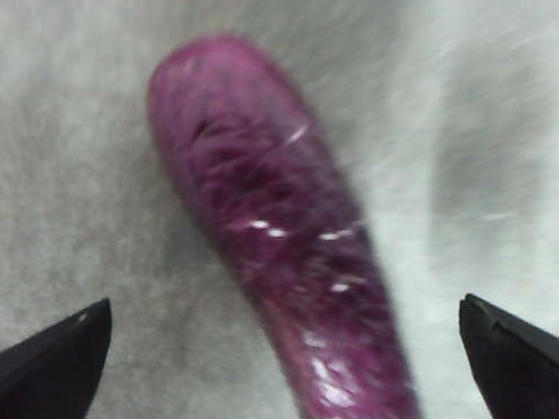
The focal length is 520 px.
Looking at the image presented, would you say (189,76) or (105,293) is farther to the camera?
(105,293)

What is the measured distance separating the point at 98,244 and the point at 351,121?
82mm

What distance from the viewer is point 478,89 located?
166 mm

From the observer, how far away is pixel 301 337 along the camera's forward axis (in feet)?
0.406

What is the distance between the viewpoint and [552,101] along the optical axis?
17.2 cm

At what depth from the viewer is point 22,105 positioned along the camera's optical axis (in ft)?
0.458

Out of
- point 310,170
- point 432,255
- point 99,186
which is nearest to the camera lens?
point 310,170

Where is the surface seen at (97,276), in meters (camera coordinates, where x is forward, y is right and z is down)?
(0.146, -0.051, 0.019)

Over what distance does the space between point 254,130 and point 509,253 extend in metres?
0.105

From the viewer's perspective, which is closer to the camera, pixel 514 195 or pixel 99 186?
pixel 99 186

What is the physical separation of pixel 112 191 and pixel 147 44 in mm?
42

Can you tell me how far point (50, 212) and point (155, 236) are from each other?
0.028 m

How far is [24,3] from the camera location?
0.453 ft

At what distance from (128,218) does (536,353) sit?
4.21 inches

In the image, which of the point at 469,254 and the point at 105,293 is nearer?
the point at 105,293

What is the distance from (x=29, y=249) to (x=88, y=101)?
4.3 cm

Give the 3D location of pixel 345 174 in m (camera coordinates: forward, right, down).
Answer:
(0.159, 0.020, -0.011)

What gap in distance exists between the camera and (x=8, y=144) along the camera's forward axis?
0.458 ft

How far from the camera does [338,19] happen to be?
0.509 ft

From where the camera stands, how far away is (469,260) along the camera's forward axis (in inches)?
6.66

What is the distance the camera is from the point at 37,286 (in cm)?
14.3

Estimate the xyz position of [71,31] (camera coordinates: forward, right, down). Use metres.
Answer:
(0.141, -0.056, -0.048)

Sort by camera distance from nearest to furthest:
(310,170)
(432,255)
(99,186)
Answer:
(310,170), (99,186), (432,255)
